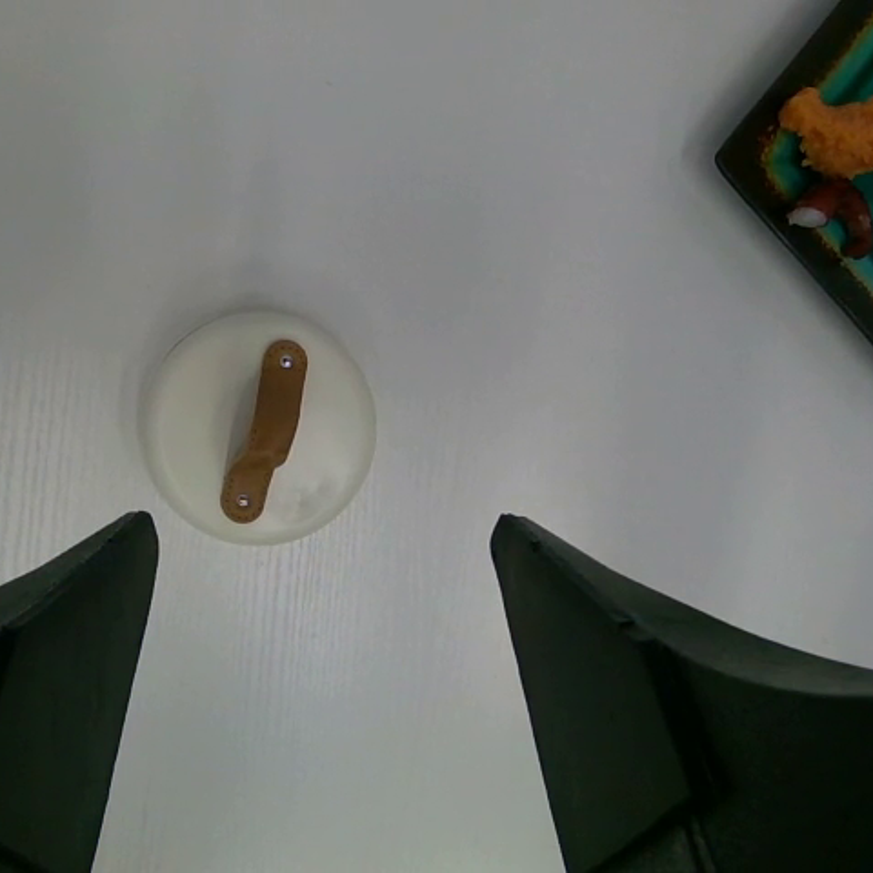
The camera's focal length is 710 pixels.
TCP to the food @ (x=852, y=140) along tool axis = 10 inches
tool tip to the tray @ (x=864, y=53) = 16 inches
the food @ (x=852, y=140) lateral displacement = right by 10 inches
